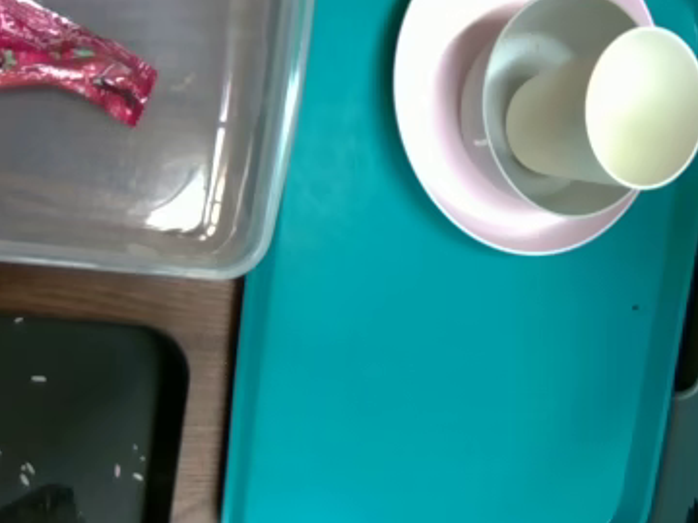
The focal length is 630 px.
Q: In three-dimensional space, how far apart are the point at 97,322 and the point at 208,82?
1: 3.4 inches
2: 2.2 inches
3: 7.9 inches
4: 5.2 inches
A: 4
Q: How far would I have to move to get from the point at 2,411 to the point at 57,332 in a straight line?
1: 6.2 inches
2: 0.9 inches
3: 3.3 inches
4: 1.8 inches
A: 4
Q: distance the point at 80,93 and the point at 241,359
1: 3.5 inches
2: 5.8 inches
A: 2
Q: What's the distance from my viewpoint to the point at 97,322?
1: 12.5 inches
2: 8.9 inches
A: 1
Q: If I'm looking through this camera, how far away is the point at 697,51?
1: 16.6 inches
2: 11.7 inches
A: 1
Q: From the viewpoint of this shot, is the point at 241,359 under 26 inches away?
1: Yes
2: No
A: 1
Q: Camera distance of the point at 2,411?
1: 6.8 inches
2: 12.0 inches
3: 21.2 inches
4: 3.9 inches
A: 2
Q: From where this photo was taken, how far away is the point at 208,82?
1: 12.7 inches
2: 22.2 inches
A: 1
